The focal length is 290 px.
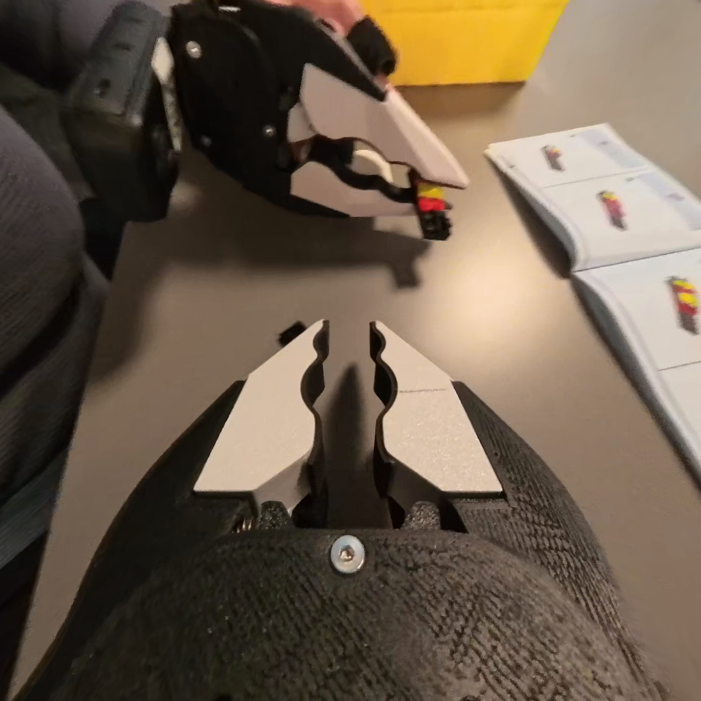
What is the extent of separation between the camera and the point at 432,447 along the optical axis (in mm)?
73

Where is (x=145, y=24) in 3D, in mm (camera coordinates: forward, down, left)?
(133, -147, 92)

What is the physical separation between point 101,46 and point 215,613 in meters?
0.19

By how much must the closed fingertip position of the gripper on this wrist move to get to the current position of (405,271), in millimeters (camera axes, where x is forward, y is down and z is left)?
(41, -39, -36)

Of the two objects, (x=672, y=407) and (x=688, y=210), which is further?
(x=688, y=210)

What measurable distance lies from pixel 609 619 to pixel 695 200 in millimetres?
298

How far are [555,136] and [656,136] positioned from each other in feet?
0.26

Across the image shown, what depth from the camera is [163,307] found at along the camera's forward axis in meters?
0.19

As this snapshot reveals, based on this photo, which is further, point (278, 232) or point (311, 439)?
point (278, 232)

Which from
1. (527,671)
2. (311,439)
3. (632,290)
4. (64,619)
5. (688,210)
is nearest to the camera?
(527,671)

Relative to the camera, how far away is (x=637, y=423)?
15.1 centimetres

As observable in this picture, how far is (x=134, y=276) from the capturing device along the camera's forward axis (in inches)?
7.89

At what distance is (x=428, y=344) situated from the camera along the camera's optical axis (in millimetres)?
173

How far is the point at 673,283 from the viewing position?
0.17 metres

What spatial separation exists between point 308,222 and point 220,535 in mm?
204

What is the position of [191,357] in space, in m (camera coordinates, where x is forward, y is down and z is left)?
(0.175, 0.004, 0.095)

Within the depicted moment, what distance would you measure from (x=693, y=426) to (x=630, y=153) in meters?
0.21

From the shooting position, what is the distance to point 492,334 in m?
0.17

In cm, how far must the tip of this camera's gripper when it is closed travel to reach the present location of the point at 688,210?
23.8

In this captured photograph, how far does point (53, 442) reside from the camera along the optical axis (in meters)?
0.22

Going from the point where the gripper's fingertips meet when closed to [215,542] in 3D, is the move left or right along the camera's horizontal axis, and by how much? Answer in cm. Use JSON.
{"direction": "left", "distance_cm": 2.3}

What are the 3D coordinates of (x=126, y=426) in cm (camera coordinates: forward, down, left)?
(16.1, 4.2, 12.2)

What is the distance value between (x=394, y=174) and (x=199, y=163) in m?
0.16

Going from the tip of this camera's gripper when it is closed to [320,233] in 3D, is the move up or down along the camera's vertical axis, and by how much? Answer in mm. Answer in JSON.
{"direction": "up", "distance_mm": 70}

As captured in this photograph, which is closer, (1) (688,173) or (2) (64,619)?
(2) (64,619)

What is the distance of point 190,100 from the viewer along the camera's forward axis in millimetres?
156

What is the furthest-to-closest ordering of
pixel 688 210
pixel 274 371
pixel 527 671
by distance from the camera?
pixel 688 210 → pixel 274 371 → pixel 527 671
